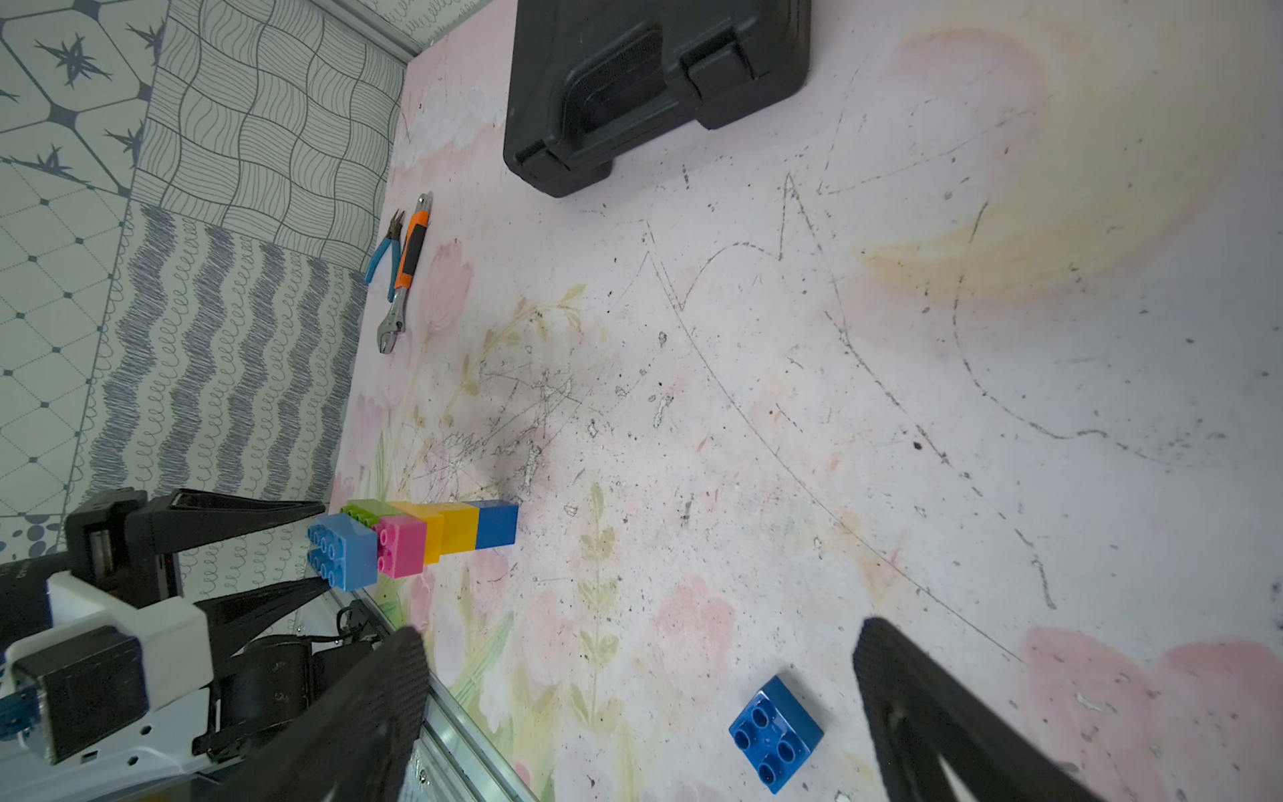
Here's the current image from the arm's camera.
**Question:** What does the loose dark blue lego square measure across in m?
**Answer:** I'd say 0.04 m.

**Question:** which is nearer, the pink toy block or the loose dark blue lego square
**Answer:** Closer: the loose dark blue lego square

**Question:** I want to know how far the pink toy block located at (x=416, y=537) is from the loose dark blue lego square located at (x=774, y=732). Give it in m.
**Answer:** approx 0.24 m

